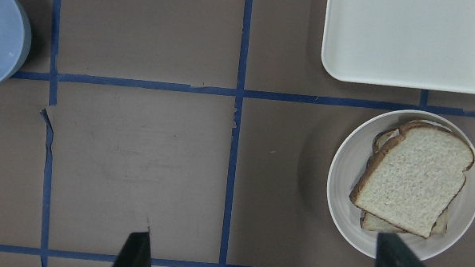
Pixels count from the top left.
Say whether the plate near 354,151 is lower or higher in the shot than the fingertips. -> higher
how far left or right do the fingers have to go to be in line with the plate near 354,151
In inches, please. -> 5.8 in to the right
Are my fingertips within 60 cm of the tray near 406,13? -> yes
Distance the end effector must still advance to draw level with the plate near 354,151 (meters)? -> 0.319 m
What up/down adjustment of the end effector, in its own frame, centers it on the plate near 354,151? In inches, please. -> 1.3 in down
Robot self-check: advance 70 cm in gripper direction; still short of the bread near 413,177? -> no
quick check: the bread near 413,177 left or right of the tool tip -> right
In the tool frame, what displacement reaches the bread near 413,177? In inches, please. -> 8.3 in to the right / 2.3 in down / 11.3 in forward
